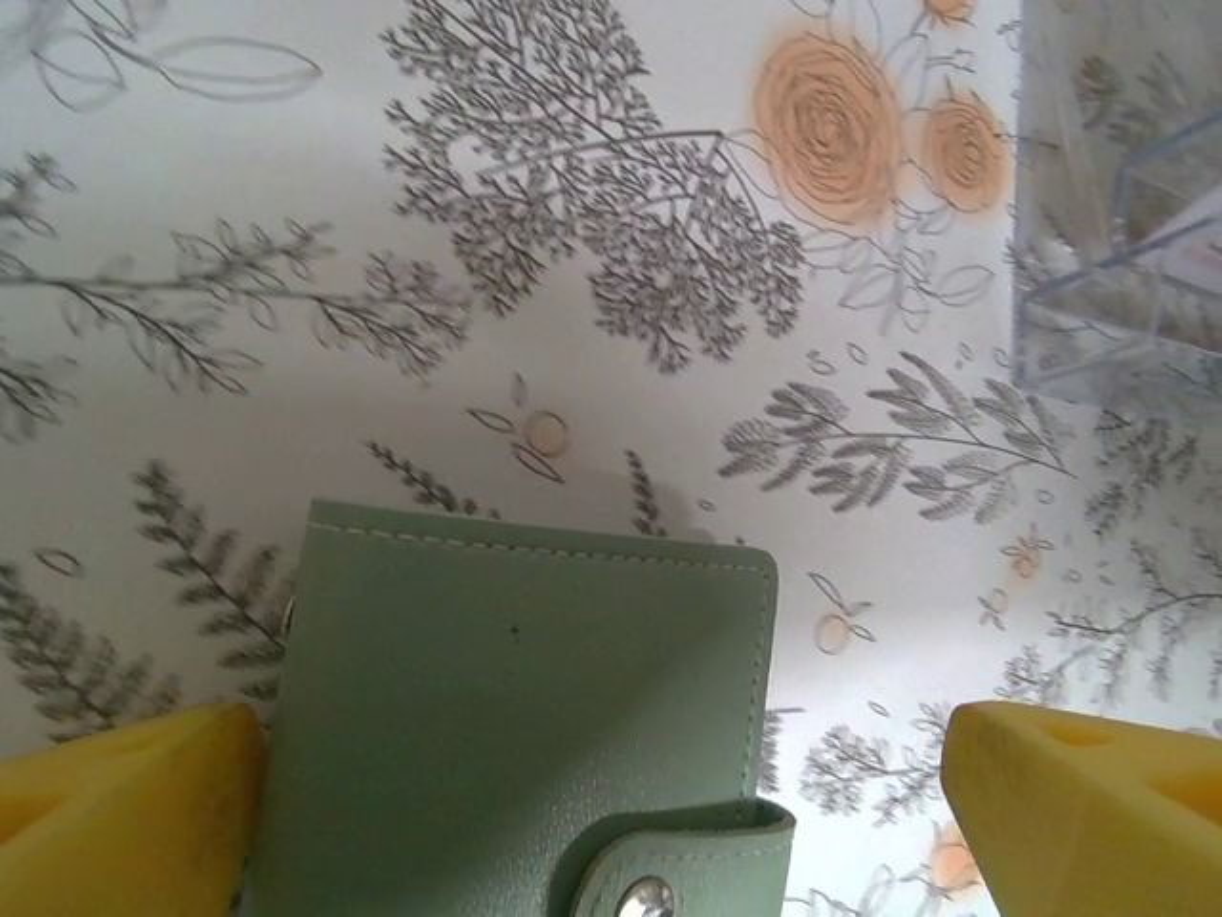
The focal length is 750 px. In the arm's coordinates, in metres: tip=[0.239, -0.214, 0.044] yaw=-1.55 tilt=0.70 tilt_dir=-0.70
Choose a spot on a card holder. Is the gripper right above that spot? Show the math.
Card holder: at (518, 709)
Going straight down, the gripper lands at: (590, 709)
Error right in the image ≈ -0.010 m
Error up in the image ≈ 0.001 m
Image right, in the arm's axes = (cos(yaw), sin(yaw)) = (cos(-1.55), sin(-1.55)) = (0.021, -1.000)
Image up, in the arm's axes = (-sin(yaw), cos(yaw)) = (1.000, 0.021)
Move = error right * image right + error up * image up = -0.010 * (0.021, -1.000) + 0.001 * (1.000, 0.021) = (0.001, 0.010) m
Goal = tip + move = (0.239, -0.214) + (0.001, 0.010) = (0.240, -0.204) m
Length of the move = sqrt(0.001^2 + 0.010^2) = 0.010 m
Lined up (within 0.02 m)? 0.010 < 0.02, so yes
